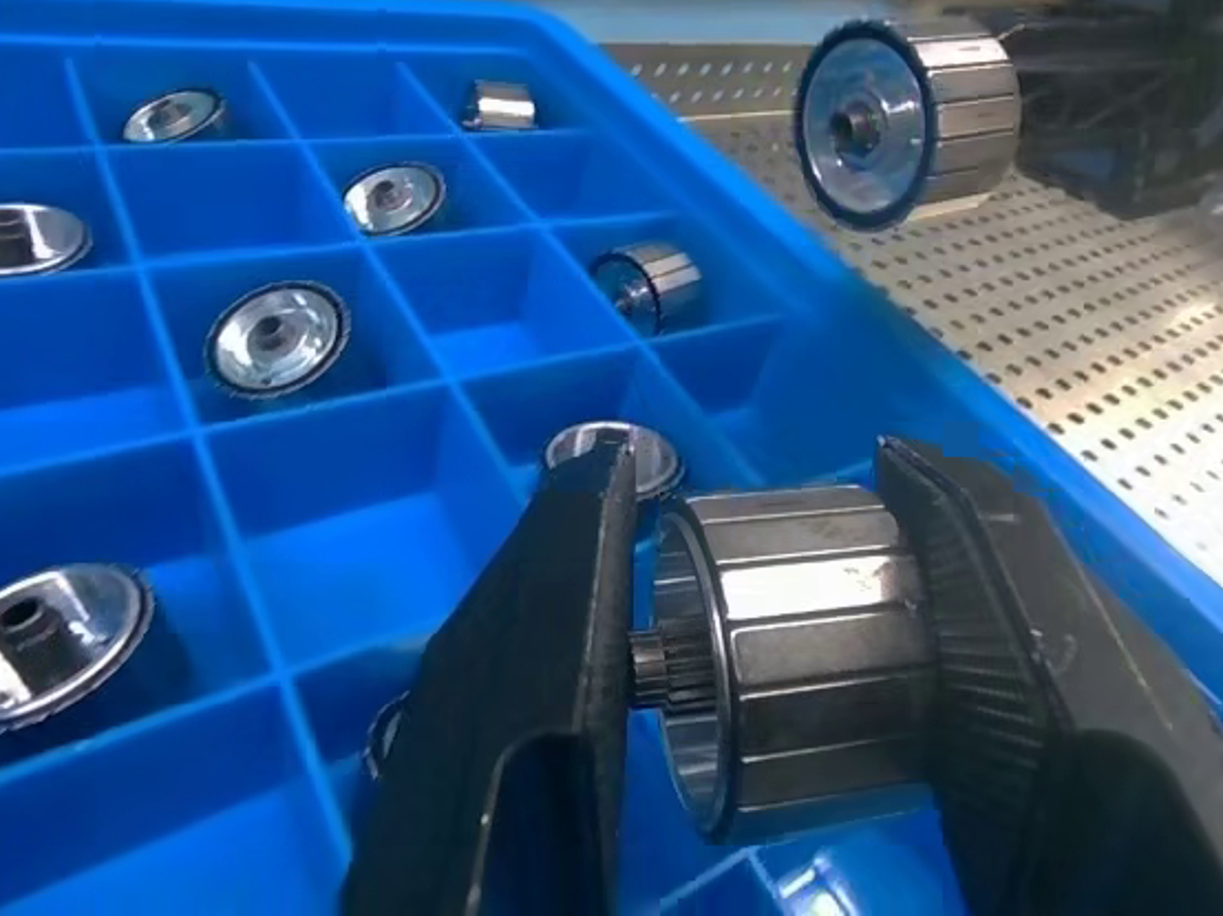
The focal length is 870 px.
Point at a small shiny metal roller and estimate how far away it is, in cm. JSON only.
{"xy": [279, 336], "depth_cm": 20.2}
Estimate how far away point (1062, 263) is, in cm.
44.0
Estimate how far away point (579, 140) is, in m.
0.308
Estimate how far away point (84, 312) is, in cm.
19.1
